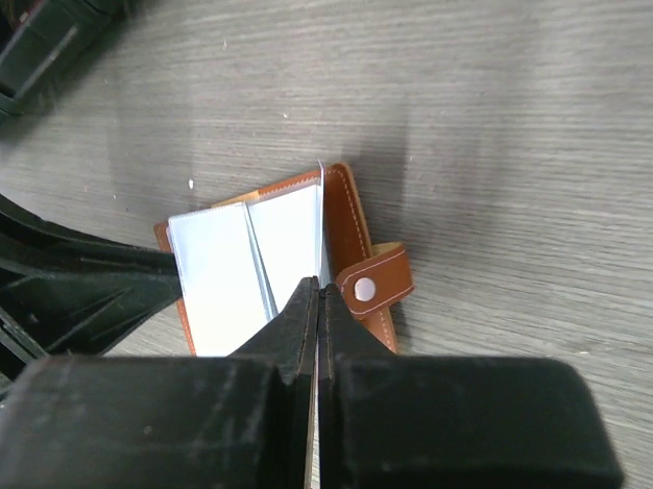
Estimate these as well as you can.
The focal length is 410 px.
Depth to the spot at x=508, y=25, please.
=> 6 inches
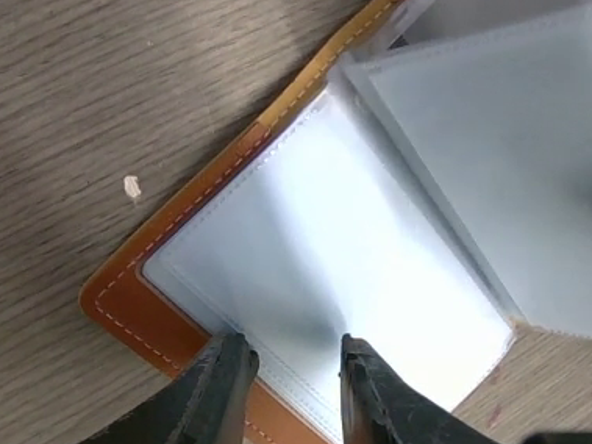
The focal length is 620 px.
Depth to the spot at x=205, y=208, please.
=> 5 inches
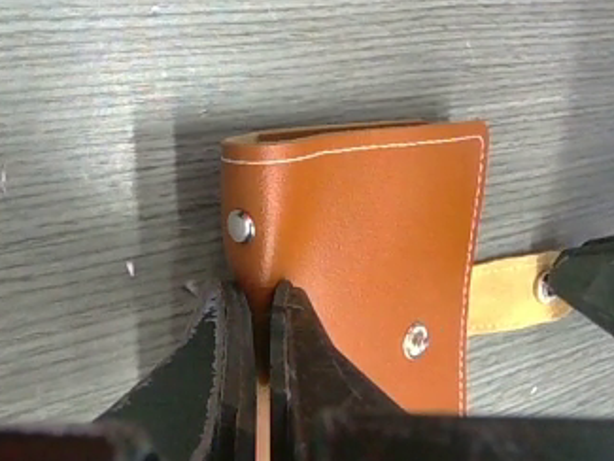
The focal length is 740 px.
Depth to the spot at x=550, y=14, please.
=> 8 inches
